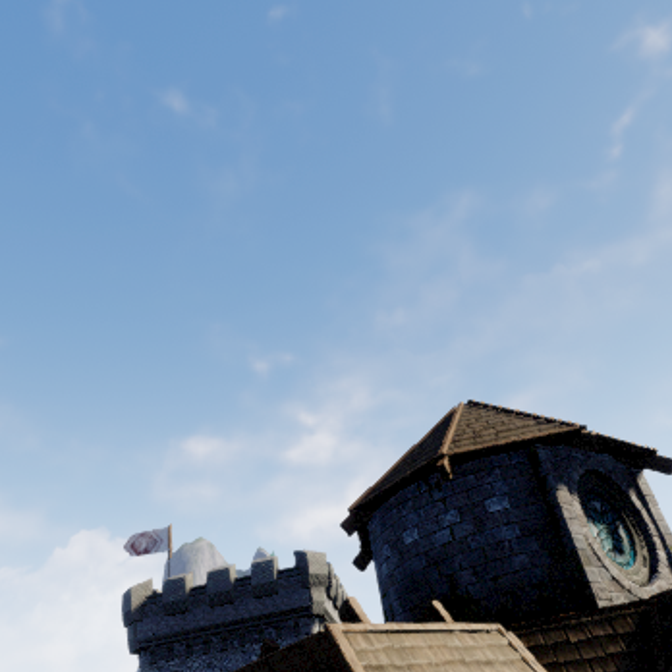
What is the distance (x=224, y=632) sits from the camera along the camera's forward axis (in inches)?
1348

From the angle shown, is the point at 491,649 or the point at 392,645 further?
the point at 491,649

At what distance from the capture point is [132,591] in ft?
117

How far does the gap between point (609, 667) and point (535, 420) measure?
14.7 feet

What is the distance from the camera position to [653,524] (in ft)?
38.6

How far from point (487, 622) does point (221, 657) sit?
94.7ft

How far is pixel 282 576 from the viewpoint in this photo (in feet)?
116

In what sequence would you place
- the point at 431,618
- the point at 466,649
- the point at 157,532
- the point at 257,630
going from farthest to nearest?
the point at 157,532, the point at 257,630, the point at 431,618, the point at 466,649

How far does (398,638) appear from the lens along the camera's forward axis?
769 cm

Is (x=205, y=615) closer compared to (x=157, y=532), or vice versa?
(x=205, y=615)

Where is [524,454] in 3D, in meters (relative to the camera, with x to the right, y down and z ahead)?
(3.24, 2.15, 10.82)

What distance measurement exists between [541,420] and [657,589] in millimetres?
3253

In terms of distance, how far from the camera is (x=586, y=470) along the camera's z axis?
37.4 ft

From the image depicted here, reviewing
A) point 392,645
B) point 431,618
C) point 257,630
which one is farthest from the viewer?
point 257,630

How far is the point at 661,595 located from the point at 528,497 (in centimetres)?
229

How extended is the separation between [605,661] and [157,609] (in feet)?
106

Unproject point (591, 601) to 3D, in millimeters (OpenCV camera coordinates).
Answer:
(3743, 3978, 9292)

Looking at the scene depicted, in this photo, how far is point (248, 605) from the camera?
34.7m

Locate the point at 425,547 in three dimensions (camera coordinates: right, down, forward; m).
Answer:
(1.52, 3.72, 10.78)

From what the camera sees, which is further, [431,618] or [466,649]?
[431,618]

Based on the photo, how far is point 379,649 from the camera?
7.35 m

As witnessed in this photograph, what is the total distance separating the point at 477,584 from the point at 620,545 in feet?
9.90

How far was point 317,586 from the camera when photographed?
34805 millimetres
